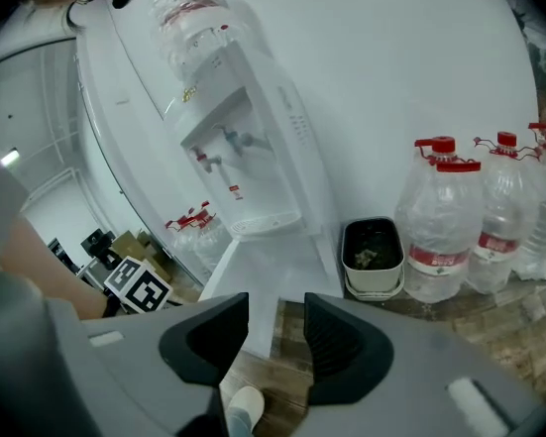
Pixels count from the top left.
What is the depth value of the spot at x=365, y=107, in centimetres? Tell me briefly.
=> Maybe 35.1 cm.
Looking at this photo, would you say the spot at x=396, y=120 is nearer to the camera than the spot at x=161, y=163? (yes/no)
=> yes
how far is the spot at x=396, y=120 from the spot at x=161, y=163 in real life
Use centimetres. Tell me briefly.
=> Just about 121.5 cm.
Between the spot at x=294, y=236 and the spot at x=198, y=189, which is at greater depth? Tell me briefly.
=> The spot at x=198, y=189, I'd say.
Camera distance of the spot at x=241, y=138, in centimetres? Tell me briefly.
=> Its depth is about 30.2 cm.
